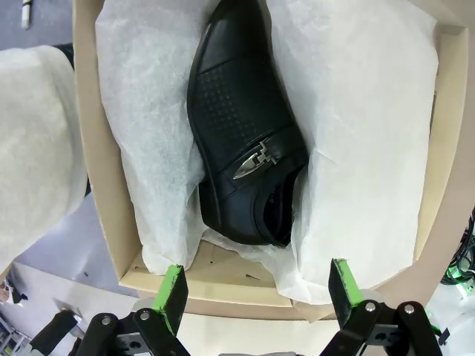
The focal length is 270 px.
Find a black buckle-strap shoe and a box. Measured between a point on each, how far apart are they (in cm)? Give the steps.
Black buckle-strap shoe: pixel (248, 136), depth: about 23.5 cm
Box: pixel (230, 285), depth: about 29.9 cm
Offset in the image plane: about 16.2 cm
Depth offset = 29.9 - 23.5 = 6.4 cm
Distance = sqrt(offset in the image plane^2 + depth offset^2) = sqrt(16.2^2 + 6.4^2) = 17.4 cm
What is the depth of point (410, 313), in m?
0.077
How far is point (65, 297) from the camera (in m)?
2.125
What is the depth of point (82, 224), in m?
1.695
